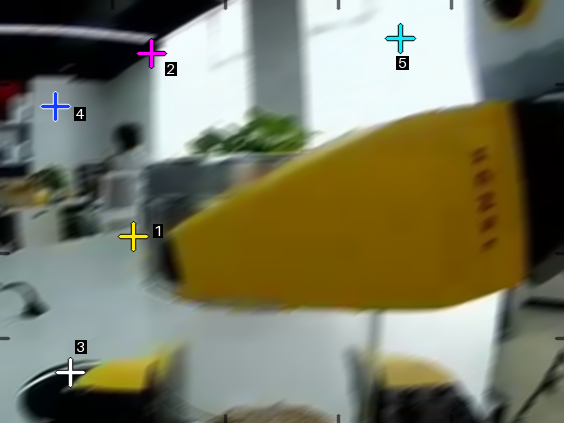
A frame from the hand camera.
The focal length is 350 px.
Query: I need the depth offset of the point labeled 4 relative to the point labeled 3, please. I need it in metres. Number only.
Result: 3.96
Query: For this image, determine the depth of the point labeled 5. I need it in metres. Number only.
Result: 2.15
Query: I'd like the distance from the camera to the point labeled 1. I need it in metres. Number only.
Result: 1.07
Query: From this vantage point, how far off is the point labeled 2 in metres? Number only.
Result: 3.98
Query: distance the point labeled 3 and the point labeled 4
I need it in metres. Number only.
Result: 5.29
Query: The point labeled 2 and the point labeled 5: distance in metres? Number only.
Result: 3.23
